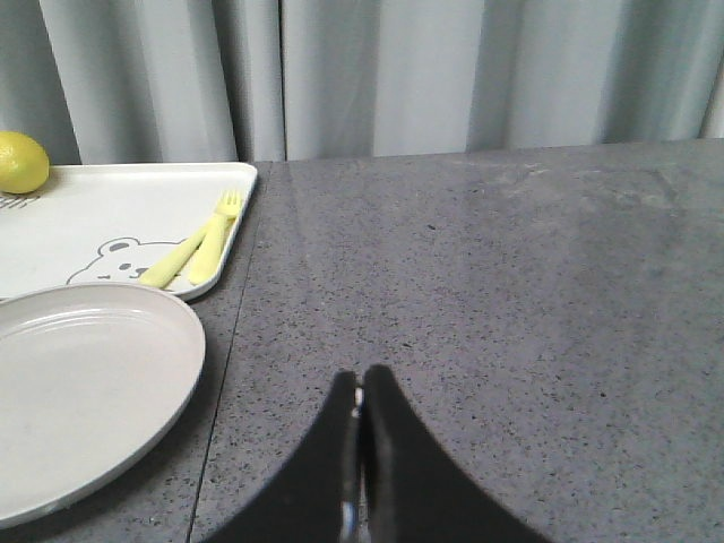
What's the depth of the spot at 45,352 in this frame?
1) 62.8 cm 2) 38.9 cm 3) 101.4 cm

2)

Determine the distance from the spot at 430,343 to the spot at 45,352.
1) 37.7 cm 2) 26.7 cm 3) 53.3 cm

2)

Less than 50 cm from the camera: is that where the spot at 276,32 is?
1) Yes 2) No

2)

